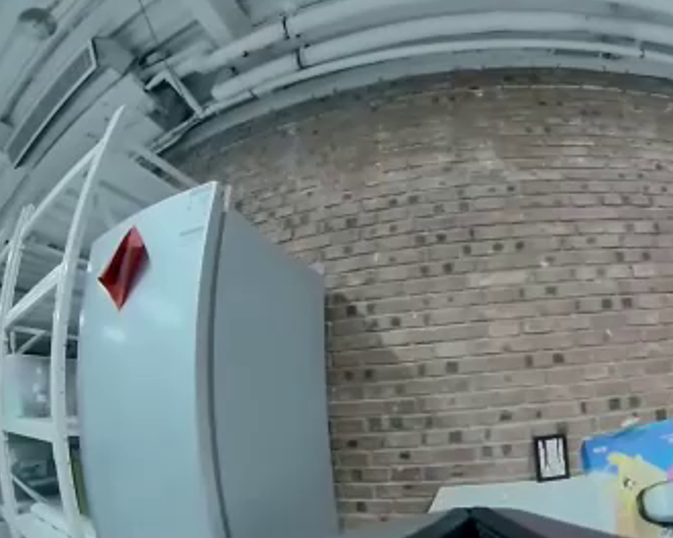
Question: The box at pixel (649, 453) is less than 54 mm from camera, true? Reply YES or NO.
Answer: NO

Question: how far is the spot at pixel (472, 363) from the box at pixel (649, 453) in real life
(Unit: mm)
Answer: 854

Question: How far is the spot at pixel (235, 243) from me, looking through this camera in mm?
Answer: 768

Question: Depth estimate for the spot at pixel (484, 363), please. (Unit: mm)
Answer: 885

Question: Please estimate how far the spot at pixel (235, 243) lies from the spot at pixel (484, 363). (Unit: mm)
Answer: 795

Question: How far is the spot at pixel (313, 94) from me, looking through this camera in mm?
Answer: 1703

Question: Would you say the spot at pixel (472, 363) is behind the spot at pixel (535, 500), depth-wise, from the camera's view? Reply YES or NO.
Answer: YES

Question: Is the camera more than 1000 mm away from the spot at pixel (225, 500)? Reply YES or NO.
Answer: NO

